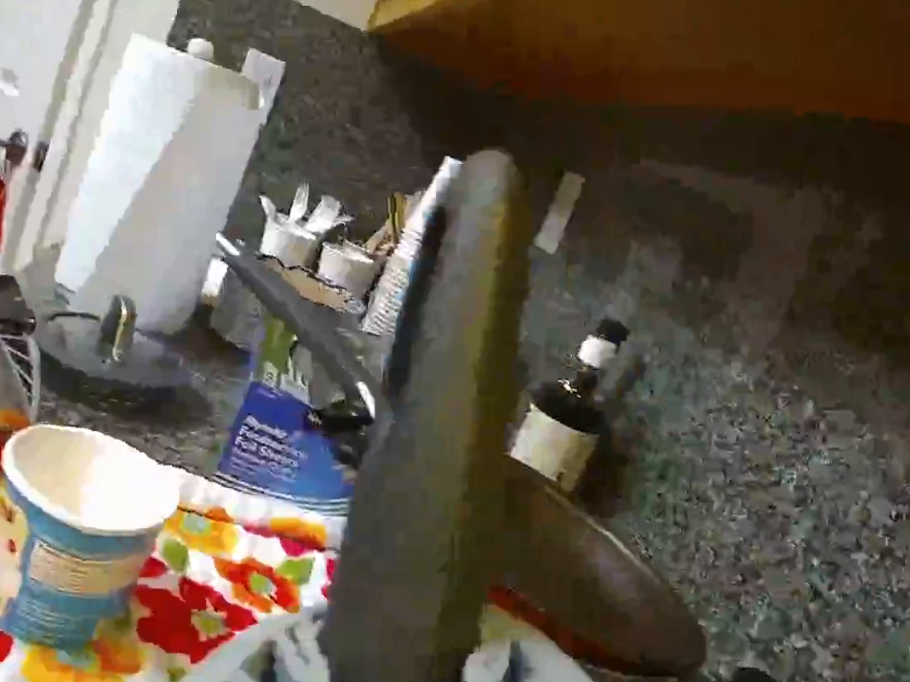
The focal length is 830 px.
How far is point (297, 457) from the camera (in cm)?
61.4
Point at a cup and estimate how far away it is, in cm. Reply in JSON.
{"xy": [58, 597], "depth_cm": 38.8}
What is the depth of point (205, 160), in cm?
81.3
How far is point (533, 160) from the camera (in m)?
1.286
